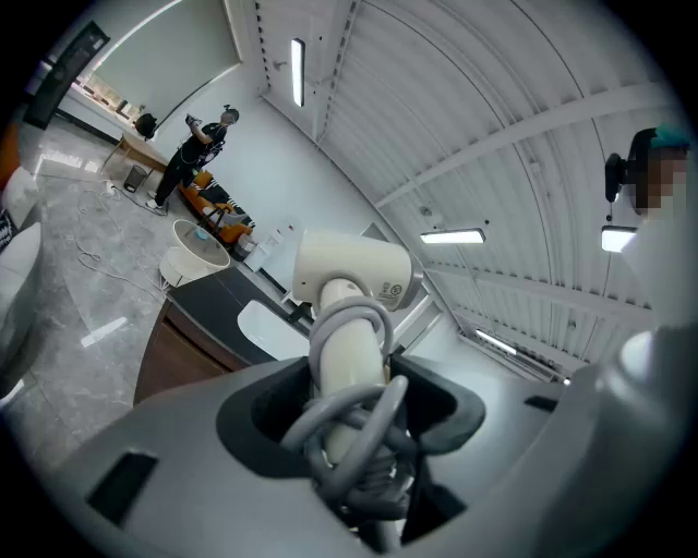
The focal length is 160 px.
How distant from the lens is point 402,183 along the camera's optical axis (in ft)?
7.819

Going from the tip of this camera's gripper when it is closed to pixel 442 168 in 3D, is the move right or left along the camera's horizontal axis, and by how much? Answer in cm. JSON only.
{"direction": "right", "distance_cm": 102.5}

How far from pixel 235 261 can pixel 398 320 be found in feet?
13.108

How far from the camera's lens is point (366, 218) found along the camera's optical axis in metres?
3.482

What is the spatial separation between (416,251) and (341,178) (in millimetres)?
2340

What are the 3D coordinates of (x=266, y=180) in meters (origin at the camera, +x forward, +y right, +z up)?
(2.753, -1.645, 1.933)

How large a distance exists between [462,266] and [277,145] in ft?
14.507

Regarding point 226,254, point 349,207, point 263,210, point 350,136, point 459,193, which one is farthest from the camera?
point 349,207

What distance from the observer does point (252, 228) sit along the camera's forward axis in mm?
2853

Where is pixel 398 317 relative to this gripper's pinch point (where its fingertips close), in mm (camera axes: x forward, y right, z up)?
(4127, 1284, -1005)

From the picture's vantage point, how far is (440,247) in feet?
9.761

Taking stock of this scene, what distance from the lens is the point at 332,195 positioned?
3178 millimetres

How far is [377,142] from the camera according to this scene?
1.996m

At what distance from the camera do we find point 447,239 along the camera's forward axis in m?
2.107

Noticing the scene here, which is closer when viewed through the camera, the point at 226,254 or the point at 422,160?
the point at 226,254

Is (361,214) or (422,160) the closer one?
(422,160)

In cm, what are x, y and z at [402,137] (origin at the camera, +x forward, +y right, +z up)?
(164.3, 66.2, 177.2)

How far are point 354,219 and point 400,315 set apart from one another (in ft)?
8.920

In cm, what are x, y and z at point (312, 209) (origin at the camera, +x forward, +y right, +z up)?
(312.3, -76.1, 138.3)

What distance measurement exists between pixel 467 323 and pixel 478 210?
13.247 feet

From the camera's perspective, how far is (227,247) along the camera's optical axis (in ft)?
8.013

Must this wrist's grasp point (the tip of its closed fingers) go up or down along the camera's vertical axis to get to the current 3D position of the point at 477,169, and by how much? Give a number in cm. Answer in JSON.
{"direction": "up", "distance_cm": 119.7}

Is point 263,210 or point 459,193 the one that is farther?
point 263,210

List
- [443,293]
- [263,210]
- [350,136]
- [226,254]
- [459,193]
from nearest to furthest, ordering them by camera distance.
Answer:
1. [226,254]
2. [459,193]
3. [350,136]
4. [263,210]
5. [443,293]

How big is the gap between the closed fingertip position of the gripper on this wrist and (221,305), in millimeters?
543

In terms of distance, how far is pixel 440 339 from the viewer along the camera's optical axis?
4.717 metres

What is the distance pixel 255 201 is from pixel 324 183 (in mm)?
1418
